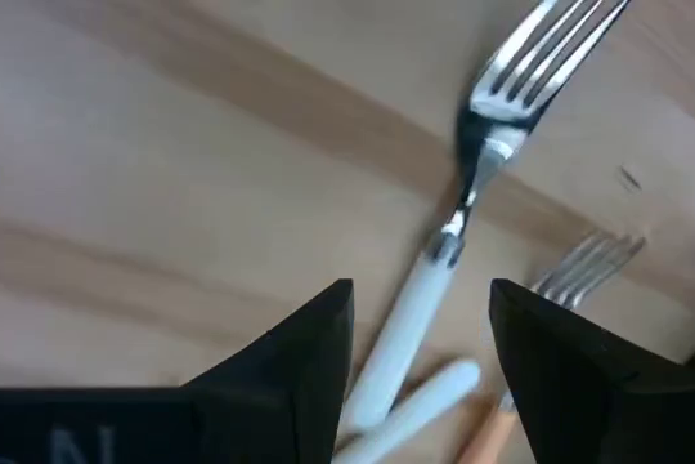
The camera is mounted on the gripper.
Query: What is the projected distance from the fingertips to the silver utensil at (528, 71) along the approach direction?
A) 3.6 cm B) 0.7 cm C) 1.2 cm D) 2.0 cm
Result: A) 3.6 cm
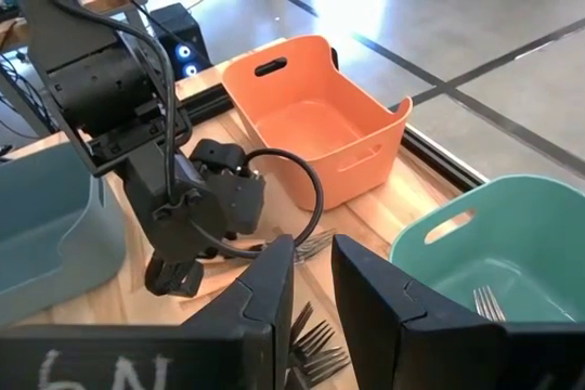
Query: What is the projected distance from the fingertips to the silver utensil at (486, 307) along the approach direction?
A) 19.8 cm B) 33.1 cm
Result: A) 19.8 cm
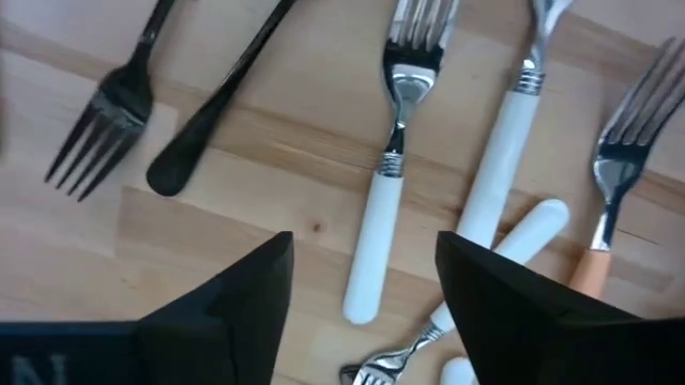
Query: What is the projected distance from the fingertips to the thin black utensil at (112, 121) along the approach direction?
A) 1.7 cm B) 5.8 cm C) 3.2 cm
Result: B) 5.8 cm
